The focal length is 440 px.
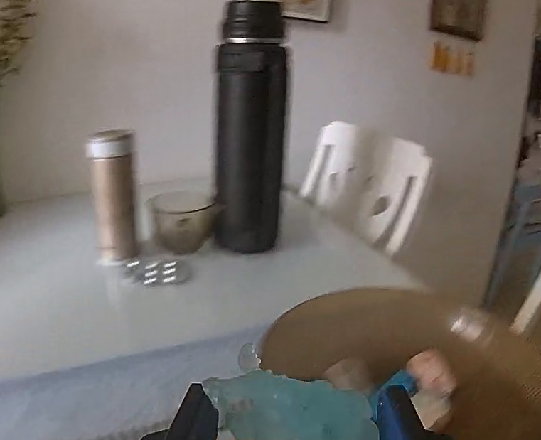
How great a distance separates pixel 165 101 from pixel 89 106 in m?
0.178

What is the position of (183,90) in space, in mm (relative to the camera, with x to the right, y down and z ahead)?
(-204, -306, 983)

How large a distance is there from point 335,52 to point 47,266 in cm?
89.6

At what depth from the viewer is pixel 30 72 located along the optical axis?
81.2 centimetres

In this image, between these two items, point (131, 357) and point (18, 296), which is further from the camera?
point (18, 296)

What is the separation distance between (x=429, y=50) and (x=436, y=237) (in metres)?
0.682

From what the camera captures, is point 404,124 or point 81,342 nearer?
point 81,342

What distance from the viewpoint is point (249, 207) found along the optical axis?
0.655 metres

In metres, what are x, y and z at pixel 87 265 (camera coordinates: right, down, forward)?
(-0.281, 0.063, 0.627)

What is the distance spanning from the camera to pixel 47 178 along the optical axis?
0.904m

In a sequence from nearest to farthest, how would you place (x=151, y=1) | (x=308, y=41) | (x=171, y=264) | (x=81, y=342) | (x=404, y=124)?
(x=81, y=342), (x=171, y=264), (x=151, y=1), (x=308, y=41), (x=404, y=124)

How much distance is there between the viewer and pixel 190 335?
0.476 metres

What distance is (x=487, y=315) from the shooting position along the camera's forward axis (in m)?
0.398

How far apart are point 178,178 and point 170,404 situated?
743 millimetres

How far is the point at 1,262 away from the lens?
62.3 cm

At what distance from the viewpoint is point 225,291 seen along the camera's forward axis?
0.574 meters

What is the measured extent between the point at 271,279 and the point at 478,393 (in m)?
0.325

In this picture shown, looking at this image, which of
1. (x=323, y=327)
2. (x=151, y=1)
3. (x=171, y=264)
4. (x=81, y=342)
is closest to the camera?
(x=323, y=327)

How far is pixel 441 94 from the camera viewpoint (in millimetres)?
1317

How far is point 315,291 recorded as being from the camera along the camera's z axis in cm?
58.3

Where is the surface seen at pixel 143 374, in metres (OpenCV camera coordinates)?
(-0.129, 0.151, 0.407)

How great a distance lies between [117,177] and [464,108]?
4.007 ft

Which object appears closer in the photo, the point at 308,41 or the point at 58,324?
the point at 58,324
